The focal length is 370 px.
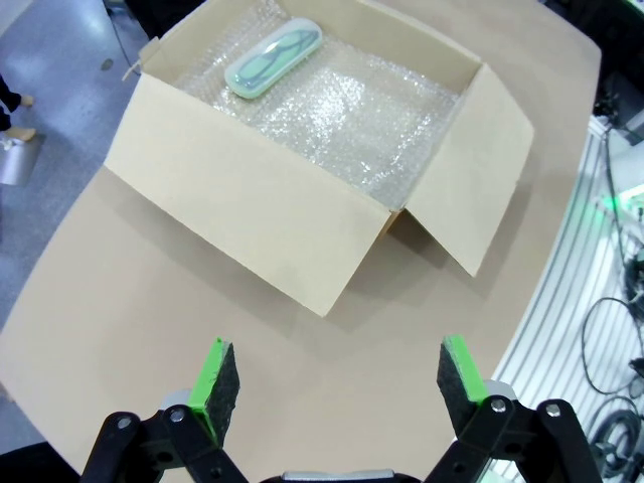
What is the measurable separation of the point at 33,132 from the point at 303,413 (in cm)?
215.4

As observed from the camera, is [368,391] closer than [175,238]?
Yes

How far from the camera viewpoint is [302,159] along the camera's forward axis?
34.3 cm

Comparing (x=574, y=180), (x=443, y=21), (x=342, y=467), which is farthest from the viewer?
(x=443, y=21)

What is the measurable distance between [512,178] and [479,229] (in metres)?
0.093

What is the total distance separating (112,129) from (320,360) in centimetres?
170.8

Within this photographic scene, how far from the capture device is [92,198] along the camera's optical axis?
435mm

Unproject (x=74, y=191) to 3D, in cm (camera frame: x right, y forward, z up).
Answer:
(-119.1, 146.7, 26.7)

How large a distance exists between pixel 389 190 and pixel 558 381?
0.472 meters

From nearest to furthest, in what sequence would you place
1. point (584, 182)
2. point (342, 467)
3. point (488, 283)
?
1. point (342, 467)
2. point (488, 283)
3. point (584, 182)

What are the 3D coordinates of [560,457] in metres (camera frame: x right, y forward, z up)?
(0.061, 0.068, -0.054)

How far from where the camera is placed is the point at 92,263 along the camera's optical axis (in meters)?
0.413

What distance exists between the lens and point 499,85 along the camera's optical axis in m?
0.391

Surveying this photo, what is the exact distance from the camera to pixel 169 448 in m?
0.090

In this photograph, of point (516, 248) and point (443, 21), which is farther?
point (443, 21)

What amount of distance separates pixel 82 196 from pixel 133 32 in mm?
1771

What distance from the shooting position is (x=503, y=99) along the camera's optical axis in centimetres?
39.4

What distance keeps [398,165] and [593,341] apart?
522 millimetres

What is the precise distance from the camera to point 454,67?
42.6cm

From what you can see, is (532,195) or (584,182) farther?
(584,182)

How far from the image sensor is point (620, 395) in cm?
52.0

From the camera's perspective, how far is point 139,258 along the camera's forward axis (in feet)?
1.373

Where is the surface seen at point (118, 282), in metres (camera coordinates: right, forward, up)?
(-0.256, 0.410, -0.044)
